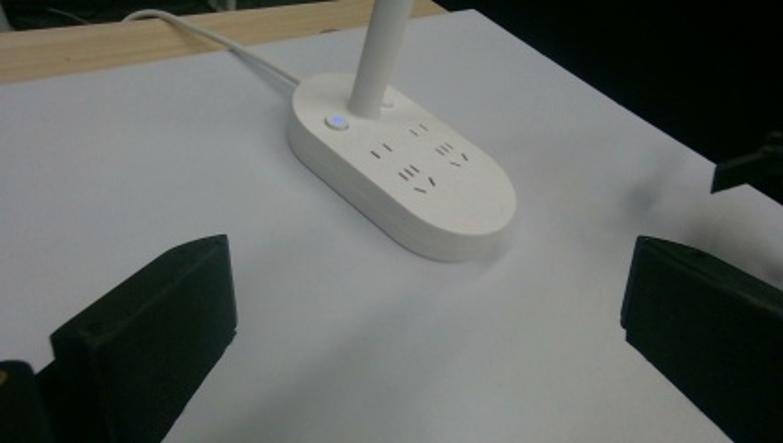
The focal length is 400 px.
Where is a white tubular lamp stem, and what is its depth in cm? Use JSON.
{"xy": [379, 76], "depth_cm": 26.1}
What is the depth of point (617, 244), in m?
0.33
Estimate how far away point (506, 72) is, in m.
0.48
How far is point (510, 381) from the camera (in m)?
0.22
